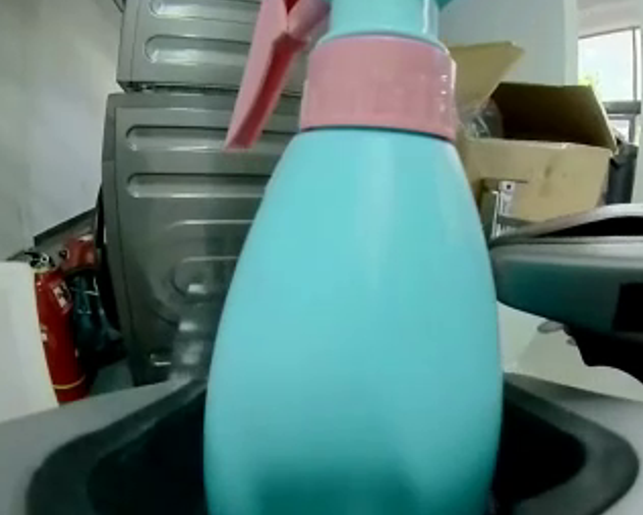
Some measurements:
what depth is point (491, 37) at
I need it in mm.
around 999 mm
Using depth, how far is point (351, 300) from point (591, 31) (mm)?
around 8433 mm
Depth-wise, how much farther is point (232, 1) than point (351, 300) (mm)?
around 412 mm
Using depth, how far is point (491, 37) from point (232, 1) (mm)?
around 1113 mm
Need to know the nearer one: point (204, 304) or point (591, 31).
point (204, 304)
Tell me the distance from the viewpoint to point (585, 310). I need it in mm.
around 85 mm
